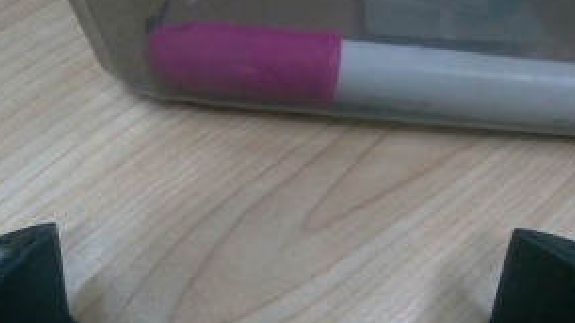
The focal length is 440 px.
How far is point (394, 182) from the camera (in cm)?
11.4
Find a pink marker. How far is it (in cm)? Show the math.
Pixel: (311, 69)
Edges: (404, 112), (412, 46)
Apparent size = √((412 - 404)² + (112 - 46)²) = 66 px
True size ≈ 1.5 cm
Distance = focal length × true size / apparent size = 440 × 1.5 / 66 = 10.0 cm
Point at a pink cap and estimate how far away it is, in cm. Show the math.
Pixel: (212, 59)
Edges: (150, 52), (337, 70)
Apparent size = √((337 - 150)² + (70 - 52)²) = 188 px
True size ≈ 4.5 cm
Distance = focal length × true size / apparent size = 440 × 4.5 / 188 = 10.5 cm
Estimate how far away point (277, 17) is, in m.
0.103
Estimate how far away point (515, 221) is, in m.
0.110
